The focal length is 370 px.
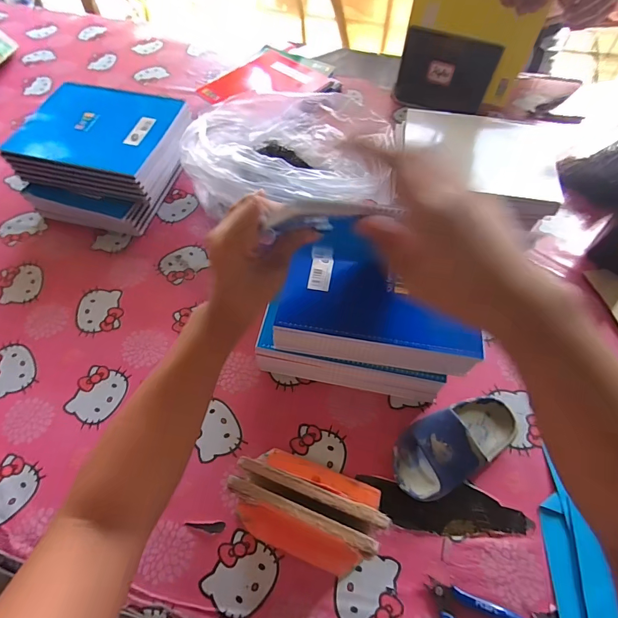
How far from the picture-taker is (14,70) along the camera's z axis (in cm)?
94.1

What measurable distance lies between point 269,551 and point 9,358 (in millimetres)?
473

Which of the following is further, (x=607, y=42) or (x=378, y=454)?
(x=607, y=42)

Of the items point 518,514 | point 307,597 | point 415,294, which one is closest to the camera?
point 415,294

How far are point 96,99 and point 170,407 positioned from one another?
2.122 ft

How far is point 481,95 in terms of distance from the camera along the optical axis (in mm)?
862

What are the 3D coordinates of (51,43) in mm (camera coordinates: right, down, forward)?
(-702, -721, 1024)

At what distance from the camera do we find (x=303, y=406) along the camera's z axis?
1.692ft

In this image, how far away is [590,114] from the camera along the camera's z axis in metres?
0.872

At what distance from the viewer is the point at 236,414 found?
0.507 metres

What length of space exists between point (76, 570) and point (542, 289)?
1.067ft

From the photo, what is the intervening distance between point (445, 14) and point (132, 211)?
0.731 meters

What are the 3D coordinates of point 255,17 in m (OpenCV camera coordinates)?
(-0.238, -1.282, 1.694)

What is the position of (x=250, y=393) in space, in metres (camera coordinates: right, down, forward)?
(-0.084, 0.121, 0.525)

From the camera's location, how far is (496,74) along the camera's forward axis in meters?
0.825

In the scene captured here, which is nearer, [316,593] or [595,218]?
[316,593]

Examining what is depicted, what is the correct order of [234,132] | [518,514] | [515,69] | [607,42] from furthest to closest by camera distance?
[607,42]
[515,69]
[234,132]
[518,514]

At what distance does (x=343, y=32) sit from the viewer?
152.0 centimetres

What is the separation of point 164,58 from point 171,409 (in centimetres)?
104.9

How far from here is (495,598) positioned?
15.93 inches

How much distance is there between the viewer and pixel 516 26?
75.2cm

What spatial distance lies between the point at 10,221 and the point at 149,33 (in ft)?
2.325

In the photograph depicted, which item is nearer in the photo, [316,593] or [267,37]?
[316,593]
